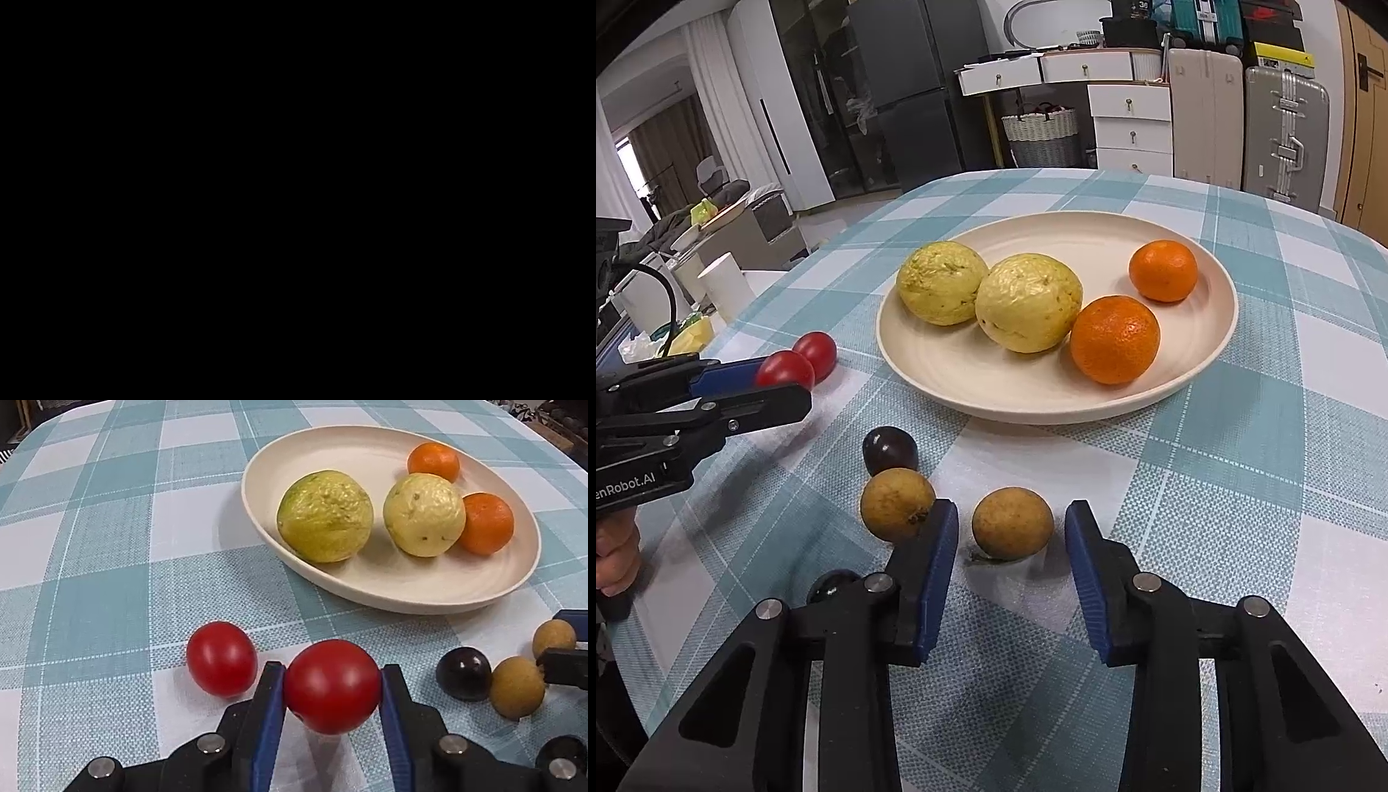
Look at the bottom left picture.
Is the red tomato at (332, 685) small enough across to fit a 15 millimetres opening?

Nope.

